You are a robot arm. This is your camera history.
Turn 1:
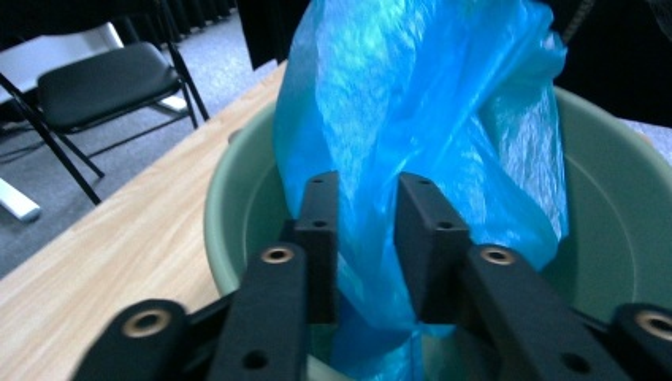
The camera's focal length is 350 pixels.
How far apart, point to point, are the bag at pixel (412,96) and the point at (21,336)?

Approximately 42.6 cm

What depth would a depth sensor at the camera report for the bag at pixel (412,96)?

Approximately 13.8 cm

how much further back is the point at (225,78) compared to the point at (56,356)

Approximately 157.1 cm

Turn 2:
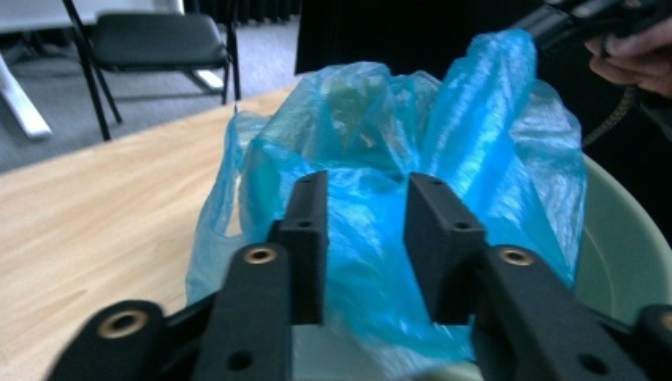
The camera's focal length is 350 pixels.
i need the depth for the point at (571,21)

Approximately 20.2 cm

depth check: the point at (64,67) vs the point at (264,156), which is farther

The point at (64,67)

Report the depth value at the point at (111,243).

Approximately 34.2 cm

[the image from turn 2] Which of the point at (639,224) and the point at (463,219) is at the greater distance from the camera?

The point at (639,224)

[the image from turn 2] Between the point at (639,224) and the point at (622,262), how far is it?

Approximately 2.3 cm

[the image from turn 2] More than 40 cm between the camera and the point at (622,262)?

Nope

